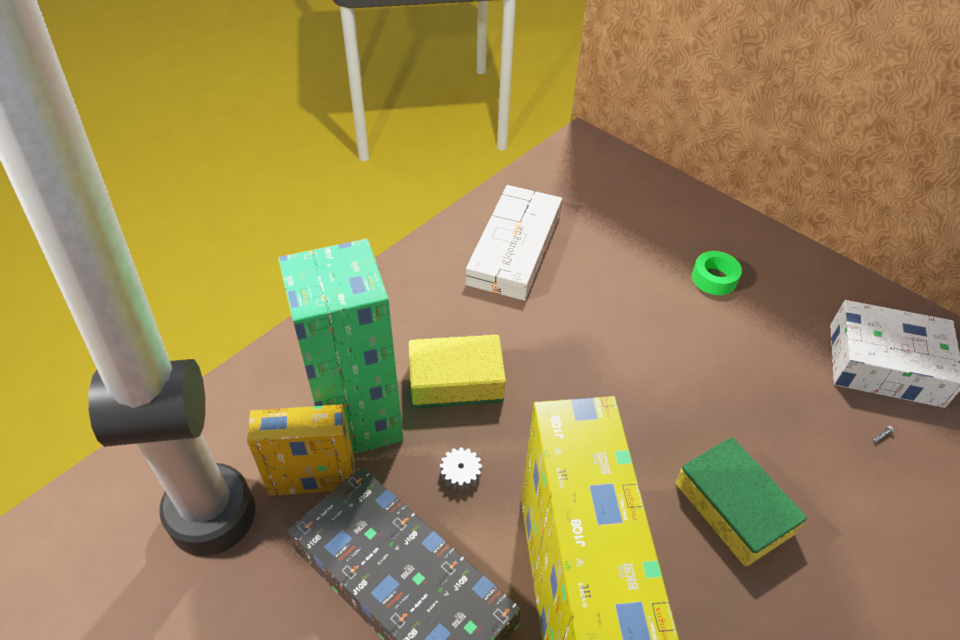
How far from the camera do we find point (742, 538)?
0.634 meters

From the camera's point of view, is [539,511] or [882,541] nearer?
[539,511]

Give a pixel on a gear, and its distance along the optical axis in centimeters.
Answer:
[461,469], 68.8 centimeters

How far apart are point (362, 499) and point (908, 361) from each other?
537 millimetres

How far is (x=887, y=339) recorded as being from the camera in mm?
761

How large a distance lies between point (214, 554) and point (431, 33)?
7.129 feet

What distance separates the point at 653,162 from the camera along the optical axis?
3.288 feet

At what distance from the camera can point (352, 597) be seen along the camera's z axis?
1.940ft

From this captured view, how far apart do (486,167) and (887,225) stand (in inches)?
52.26

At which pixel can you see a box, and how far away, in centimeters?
(398, 568), 60.1 centimeters

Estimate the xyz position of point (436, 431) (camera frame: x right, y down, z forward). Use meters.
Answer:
(-0.042, 0.107, 0.730)

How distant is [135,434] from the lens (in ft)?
1.677

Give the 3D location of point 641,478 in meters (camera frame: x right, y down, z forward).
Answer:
(0.148, 0.146, 0.702)

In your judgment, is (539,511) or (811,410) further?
(811,410)

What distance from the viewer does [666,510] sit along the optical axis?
68.2 cm

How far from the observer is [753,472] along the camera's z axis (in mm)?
671

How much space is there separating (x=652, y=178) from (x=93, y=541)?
2.434 feet

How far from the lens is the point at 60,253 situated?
0.422m

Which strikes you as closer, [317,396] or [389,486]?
[317,396]
